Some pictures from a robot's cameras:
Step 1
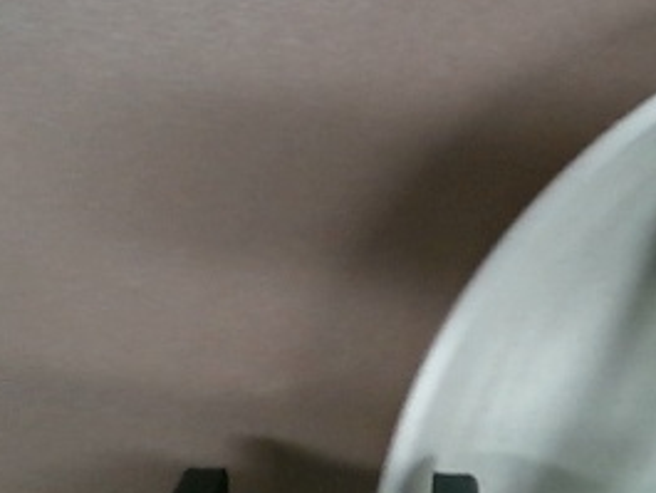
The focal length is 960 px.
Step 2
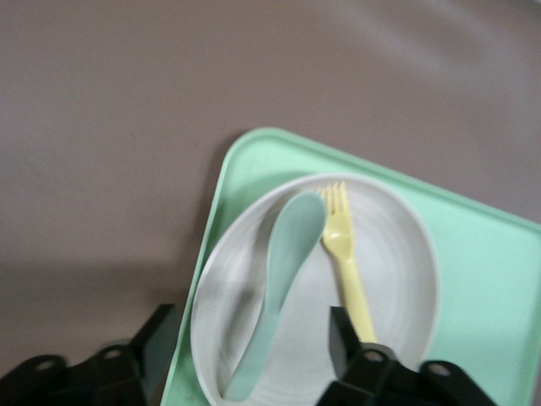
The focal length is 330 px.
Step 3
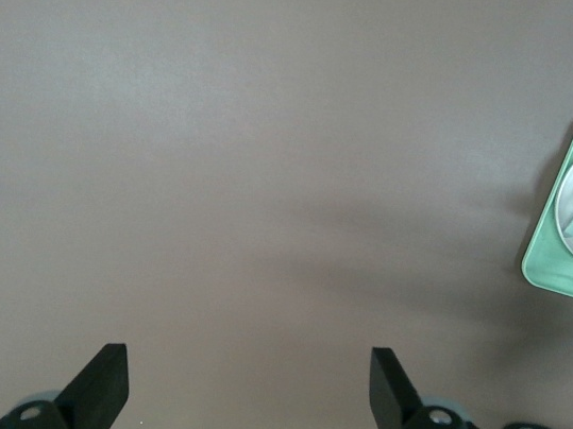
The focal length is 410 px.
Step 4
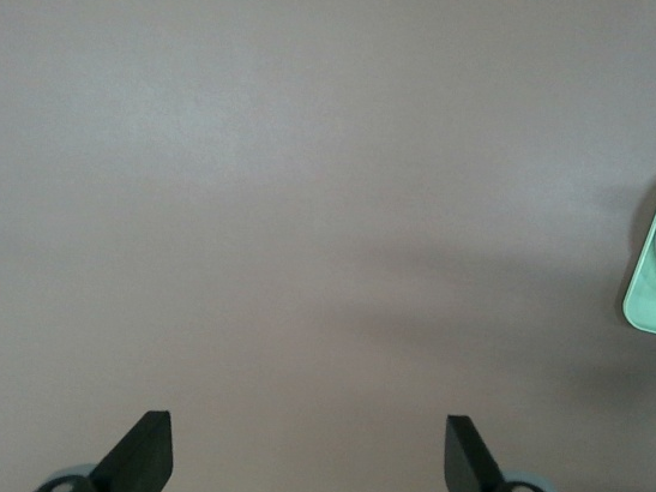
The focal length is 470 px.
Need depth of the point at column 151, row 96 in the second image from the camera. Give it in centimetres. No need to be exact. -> 21 cm.
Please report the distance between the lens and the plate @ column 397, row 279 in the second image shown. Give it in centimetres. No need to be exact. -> That's 27 cm.
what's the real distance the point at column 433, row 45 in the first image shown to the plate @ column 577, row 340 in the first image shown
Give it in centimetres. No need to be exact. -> Looks like 6 cm.
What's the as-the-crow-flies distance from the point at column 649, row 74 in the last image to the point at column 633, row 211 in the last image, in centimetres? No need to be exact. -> Straight line: 17 cm.
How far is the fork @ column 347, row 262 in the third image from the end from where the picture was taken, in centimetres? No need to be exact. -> 25 cm.
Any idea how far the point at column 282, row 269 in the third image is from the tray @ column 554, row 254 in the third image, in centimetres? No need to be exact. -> About 41 cm apart.
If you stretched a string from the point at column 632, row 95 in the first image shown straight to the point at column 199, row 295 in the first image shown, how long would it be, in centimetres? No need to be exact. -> Estimated: 8 cm.
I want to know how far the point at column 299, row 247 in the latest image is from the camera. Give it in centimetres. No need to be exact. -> Somewhere near 60 cm.
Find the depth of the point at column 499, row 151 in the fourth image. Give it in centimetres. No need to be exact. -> 58 cm from the camera.
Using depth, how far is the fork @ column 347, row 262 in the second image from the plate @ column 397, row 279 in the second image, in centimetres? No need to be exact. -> About 6 cm, straight-line.
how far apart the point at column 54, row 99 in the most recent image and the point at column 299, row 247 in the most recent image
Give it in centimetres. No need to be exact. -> It's about 35 cm.
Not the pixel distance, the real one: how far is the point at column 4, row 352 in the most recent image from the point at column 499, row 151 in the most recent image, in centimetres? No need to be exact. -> Around 70 cm, point to point.
